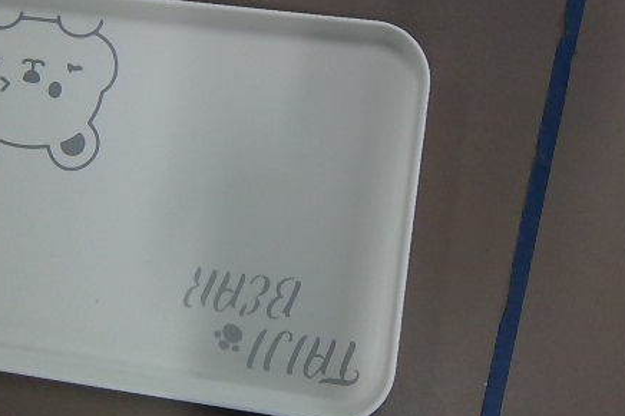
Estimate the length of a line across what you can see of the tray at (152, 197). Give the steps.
True span ~ 22.4 cm
Opposite edges: (127, 390), (173, 1)
Apparent span = sqrt((173 - 127)**2 + (390 - 1)**2) = 392 px
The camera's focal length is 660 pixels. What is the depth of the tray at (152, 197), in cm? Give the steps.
Distance from the camera = focal length * true span / apparent span = 660 * 22.4 / 392 = 37.7 cm
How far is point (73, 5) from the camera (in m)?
0.392
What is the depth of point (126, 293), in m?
0.383
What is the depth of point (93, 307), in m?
0.384
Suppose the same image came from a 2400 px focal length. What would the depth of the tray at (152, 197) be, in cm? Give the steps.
Distance from the camera = focal length * true span / apparent span = 2400 * 22.4 / 392 = 137.1 cm
